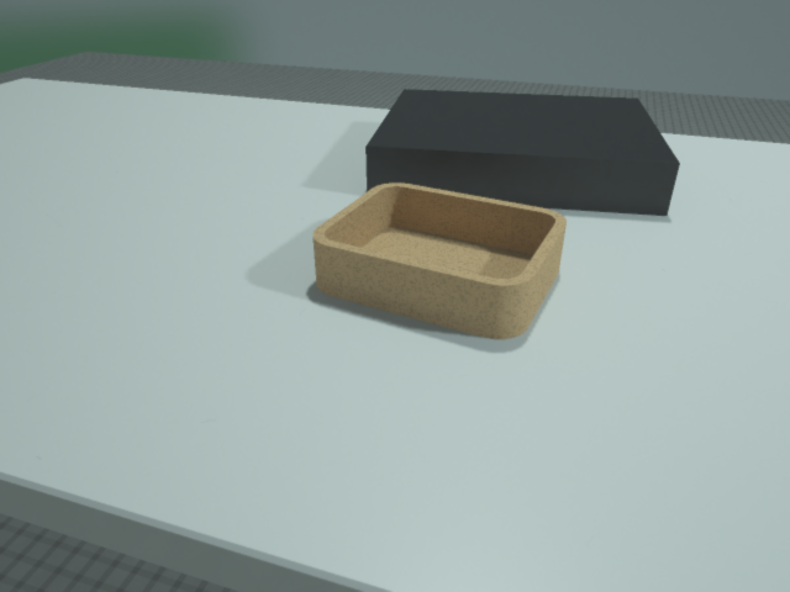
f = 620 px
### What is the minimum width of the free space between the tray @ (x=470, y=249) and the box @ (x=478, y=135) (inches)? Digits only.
2.1

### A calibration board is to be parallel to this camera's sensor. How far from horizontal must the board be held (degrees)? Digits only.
59

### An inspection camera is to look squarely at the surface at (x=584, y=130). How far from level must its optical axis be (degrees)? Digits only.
90

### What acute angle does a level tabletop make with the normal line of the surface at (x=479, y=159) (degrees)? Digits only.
0

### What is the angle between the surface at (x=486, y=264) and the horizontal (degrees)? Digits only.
0

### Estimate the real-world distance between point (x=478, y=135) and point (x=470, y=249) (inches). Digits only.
5.5

